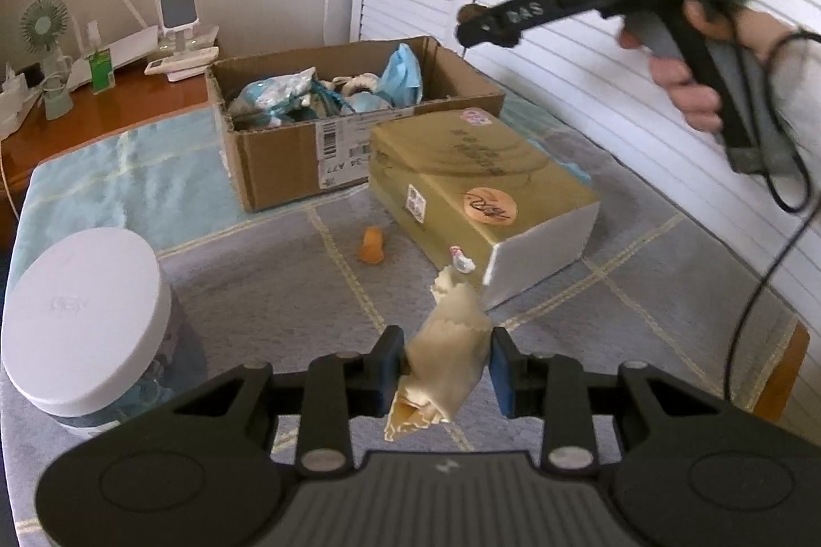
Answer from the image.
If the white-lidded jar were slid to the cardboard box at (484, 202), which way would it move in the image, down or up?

up

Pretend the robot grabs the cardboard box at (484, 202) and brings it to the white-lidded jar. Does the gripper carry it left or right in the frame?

left

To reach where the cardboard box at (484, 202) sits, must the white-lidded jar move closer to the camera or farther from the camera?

farther

